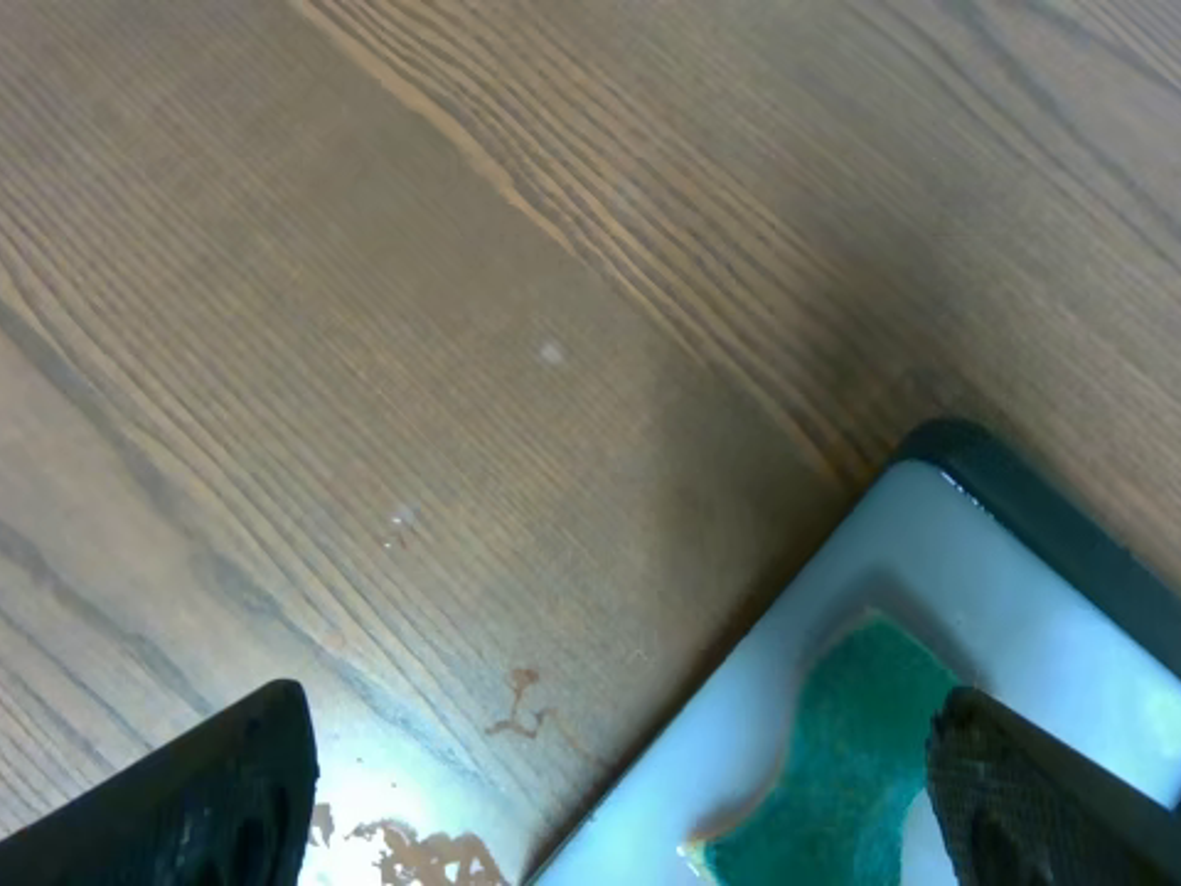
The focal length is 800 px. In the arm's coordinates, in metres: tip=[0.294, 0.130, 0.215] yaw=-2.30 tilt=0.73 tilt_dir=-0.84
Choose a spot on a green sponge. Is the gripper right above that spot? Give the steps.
Green sponge: at (818, 835)
Going straight down, the gripper lands at: (565, 682)
Error right in the image ≈ 0.095 m
Error up in the image ≈ -0.055 m
Image right, in the arm's axes = (cos(yaw), sin(yaw)) = (cos(-2.30), sin(-2.30)) = (-0.666, -0.746)
Image up, in the arm's axes = (-sin(yaw), cos(yaw)) = (0.746, -0.666)
Move = error right * image right + error up * image up = 0.095 * (-0.666, -0.746) + (-0.055) * (0.746, -0.666) = (-0.104, -0.034) m
Target = tip + move = (0.294, 0.130) + (-0.104, -0.034) = (0.190, 0.096) m
Distance to move = sqrt((-0.104)^2 + (-0.034)^2) = 0.109 m
Lined up (within 0.02 m)? 0.109 >= 0.02, so no
